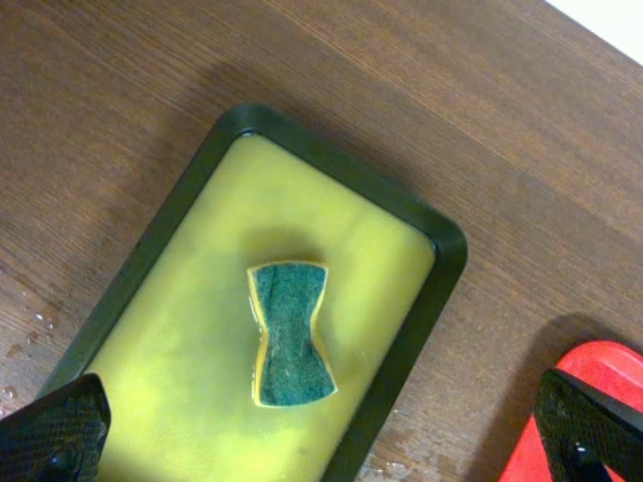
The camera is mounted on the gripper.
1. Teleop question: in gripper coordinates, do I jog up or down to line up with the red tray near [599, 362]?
down
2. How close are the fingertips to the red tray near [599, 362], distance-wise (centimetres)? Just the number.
33.3
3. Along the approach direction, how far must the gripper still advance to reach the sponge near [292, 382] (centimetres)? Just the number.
13.9
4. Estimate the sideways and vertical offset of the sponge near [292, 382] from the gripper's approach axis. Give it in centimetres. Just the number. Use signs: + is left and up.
2.1, -13.0
